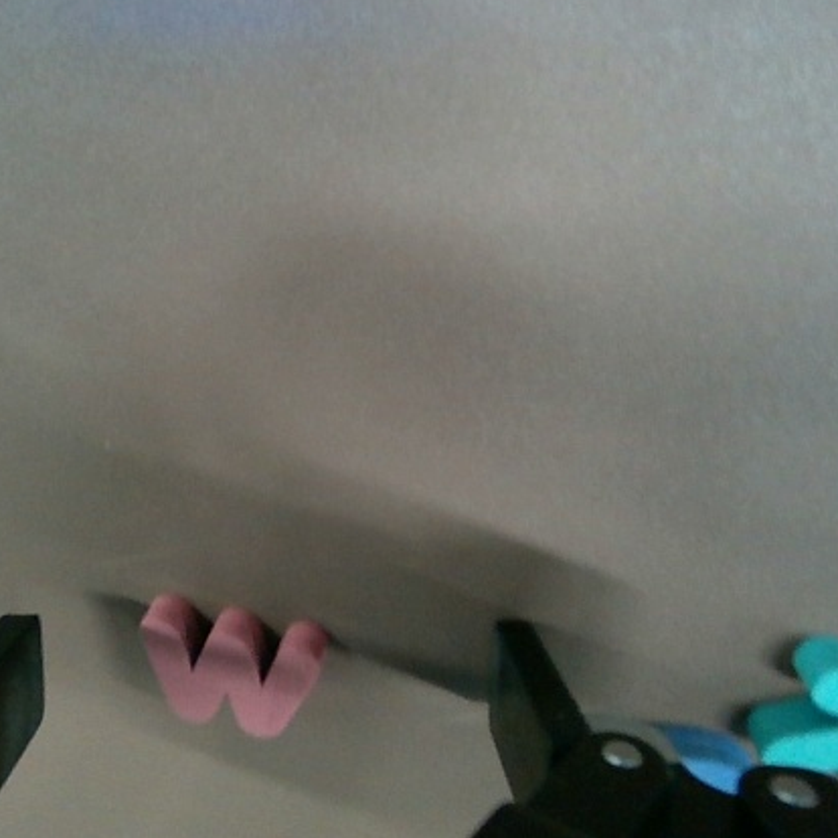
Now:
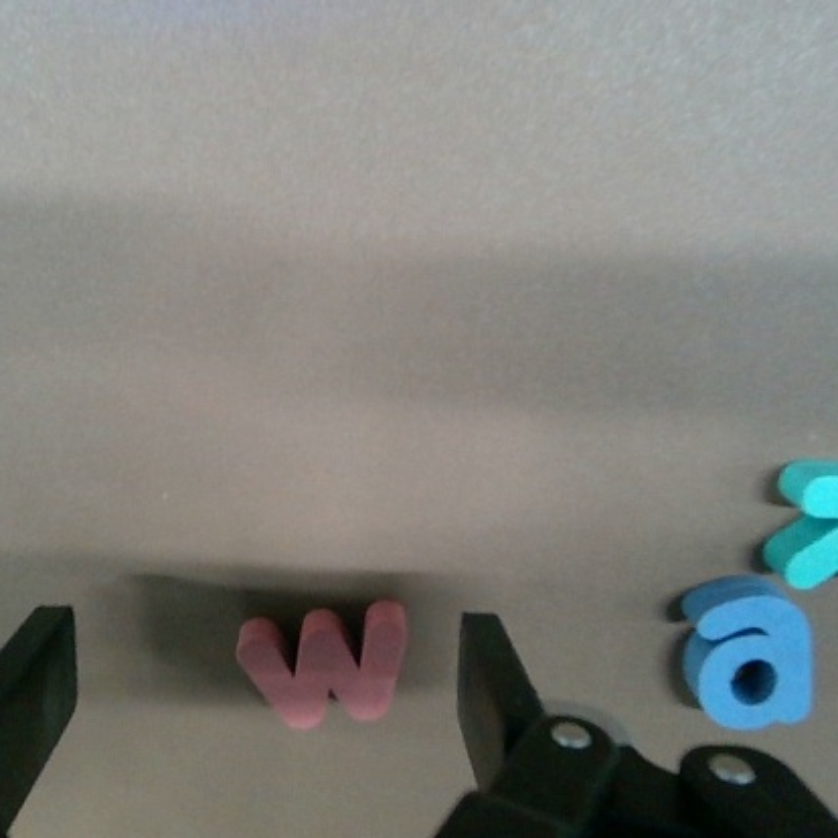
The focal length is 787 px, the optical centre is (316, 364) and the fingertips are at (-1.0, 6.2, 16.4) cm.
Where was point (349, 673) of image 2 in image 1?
[251, 684]
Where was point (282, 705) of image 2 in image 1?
[174, 693]
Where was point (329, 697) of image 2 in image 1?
[223, 702]
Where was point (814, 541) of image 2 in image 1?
[812, 731]
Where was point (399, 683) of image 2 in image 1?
[303, 707]
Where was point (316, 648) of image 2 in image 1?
[224, 650]
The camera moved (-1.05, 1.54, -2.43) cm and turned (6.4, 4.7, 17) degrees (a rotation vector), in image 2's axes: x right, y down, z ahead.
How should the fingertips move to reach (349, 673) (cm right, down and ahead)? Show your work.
Match in image 1: (251, 684)
Lens distortion: small
Without the rotation = (251, 684) rotated by (-6.4, -4.7, -17) degrees = (297, 808)
Disparity in y = 808 − 673 = 135 px
Pixels from centre = 808 − 364 = 444 px
Depth = (focal length × move down − pixels from centre × move ahead) ÷ disparity = (787 × 1.54 − 444 × (-2.43)) ÷ 135 = (1211.98 − (-1078.92)) ÷ 135 = 2290.9 ÷ 135 = 17.0 cm
Right of the camera = (x − centre x) × depth ÷ focal length = (349 − 316) × 17.0 ÷ 787 = 0.7 cm
Down from the camera = (y − centre y) × depth ÷ focal length = (673 − 364) × 17.0 ÷ 787 = 6.7 cm
Offset = (right, down, depth) − fingertips = (0.7, 6.7, 17.0) − (-1.0, 6.2, 16.4) = (1.7, 0.5, 0.6) cm
Between the fingers? maybe
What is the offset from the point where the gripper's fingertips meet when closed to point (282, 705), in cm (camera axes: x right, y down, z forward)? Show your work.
Match in image 1: (174, 693)
Lens distortion: small
Without the rotation = (174, 693) rotated by (-6.4, -4.7, -17) degrees = (221, 846)
Disparity in y = 846 − 705 = 141 px
Pixels from centre = 846 − 364 = 482 px
Depth = (focal length × move down − pixels from centre × move ahead) ÷ disparity = (787 × 1.54 − 482 × (-2.43)) ÷ 141 = (1211.98 − (-1171.26)) ÷ 141 = 2383.24 ÷ 141 = 16.9 cm
Right of the camera = (x − centre x) × depth ÷ focal length = (282 − 316) × 16.9 ÷ 787 = -0.7 cm
Down from the camera = (y − centre y) × depth ÷ focal length = (705 − 364) × 16.9 ÷ 787 = 7.3 cm
Offset = (right, down, depth) − fingertips = (-0.7, 7.3, 16.9) − (-1.0, 6.2, 16.4) = (0.3, 1.1, 0.5) cm
Between the fingers? maybe
